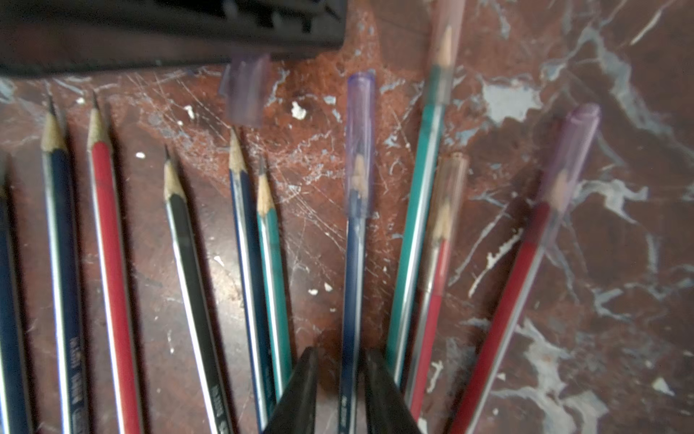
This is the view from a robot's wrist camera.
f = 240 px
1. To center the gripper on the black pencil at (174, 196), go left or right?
left
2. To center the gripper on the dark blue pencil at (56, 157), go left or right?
left
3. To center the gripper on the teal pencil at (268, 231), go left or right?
left
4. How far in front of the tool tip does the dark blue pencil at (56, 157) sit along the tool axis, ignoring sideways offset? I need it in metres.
approx. 0.029 metres
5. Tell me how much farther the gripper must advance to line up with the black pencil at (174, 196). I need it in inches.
approx. 0.8 inches
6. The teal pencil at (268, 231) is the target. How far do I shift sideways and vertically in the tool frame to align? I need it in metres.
0.028 metres to the left and 0.043 metres up
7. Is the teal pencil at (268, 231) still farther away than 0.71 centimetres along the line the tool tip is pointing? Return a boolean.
true
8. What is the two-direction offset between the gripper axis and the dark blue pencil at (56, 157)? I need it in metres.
0.109 metres to the left and 0.066 metres up
